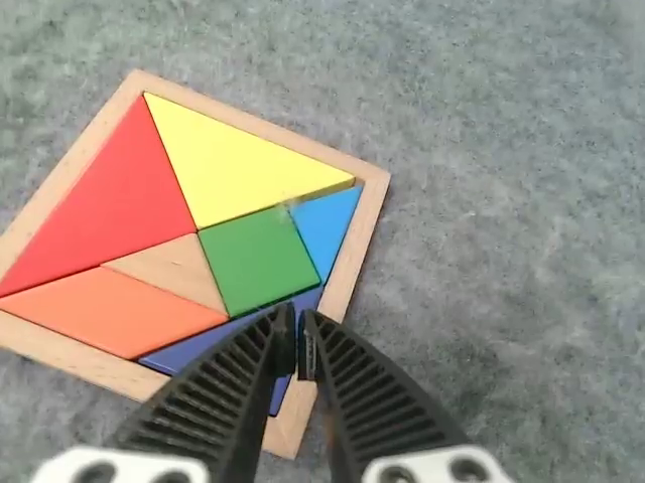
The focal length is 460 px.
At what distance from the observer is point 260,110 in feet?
0.694

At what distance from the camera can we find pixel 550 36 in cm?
26.1

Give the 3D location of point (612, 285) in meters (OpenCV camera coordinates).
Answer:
(0.126, 0.021, 0.197)

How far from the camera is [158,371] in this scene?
0.517 ft

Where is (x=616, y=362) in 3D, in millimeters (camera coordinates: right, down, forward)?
(119, 50, 183)

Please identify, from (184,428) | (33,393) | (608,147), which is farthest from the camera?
(608,147)

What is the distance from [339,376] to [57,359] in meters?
0.104

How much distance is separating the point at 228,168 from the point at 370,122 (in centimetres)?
7.2

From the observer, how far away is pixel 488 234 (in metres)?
0.200

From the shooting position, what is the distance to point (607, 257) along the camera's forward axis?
203 mm

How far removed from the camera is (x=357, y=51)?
0.767 feet

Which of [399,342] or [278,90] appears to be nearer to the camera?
[399,342]

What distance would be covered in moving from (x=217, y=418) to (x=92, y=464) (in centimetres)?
2.3

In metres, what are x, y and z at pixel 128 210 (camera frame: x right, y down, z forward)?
(-0.073, -0.010, 0.178)

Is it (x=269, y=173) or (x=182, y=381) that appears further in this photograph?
(x=269, y=173)

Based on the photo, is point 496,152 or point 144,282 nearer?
point 144,282

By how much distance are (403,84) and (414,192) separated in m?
0.062

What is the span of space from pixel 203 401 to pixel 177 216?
10.1 cm

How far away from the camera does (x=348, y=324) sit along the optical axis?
0.176 m

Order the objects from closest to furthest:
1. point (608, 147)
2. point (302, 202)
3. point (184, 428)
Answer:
point (184, 428)
point (302, 202)
point (608, 147)

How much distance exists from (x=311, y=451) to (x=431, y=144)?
5.60 inches

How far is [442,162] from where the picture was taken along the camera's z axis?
21.2cm

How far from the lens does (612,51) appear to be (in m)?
0.264
